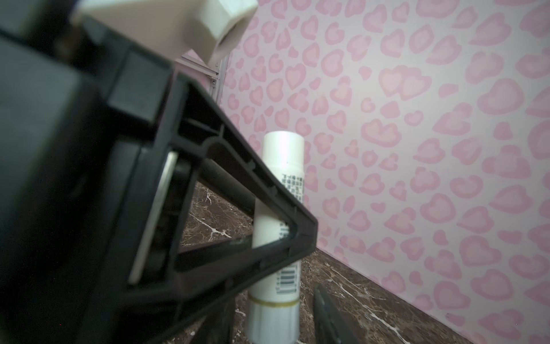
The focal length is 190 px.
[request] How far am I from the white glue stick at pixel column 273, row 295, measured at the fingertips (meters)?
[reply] 0.012 m away.
